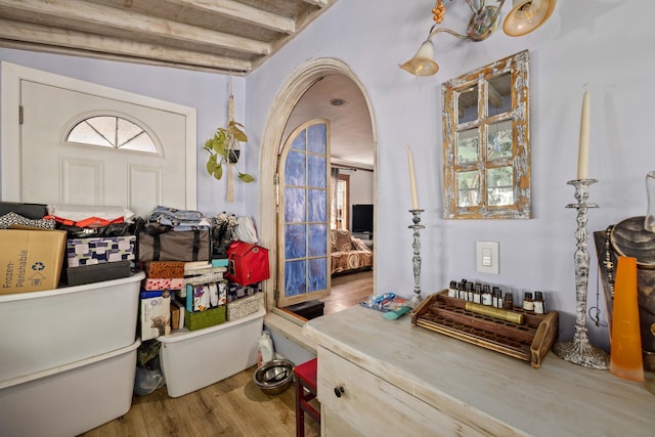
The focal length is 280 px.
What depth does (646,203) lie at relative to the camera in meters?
0.79

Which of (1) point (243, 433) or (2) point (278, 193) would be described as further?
(2) point (278, 193)

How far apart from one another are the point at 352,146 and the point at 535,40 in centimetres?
470

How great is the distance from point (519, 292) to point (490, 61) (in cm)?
87

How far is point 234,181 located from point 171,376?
5.19 ft

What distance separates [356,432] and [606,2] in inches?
61.3

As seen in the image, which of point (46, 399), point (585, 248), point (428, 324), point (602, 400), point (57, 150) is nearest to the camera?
point (602, 400)

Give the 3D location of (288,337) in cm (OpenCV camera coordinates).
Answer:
(-28, 85, 204)

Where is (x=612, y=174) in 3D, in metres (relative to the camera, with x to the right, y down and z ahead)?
(0.84, -0.13, 0.84)

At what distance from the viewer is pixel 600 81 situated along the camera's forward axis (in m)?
0.86

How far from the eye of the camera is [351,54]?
1.67 metres

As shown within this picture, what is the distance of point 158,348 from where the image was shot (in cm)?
203

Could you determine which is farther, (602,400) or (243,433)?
(243,433)

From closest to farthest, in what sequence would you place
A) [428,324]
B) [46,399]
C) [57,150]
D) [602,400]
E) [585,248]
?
[602,400] → [585,248] → [428,324] → [46,399] → [57,150]

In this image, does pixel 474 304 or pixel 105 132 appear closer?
pixel 474 304

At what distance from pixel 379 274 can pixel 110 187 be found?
6.60ft

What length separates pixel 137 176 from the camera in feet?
7.18

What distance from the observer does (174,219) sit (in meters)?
2.03

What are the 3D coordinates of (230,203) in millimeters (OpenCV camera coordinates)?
(-894, -142, 2625)

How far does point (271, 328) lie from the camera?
2.24 m

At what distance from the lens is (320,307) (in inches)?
111

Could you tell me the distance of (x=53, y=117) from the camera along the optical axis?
188cm

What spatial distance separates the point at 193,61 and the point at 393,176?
1936 mm
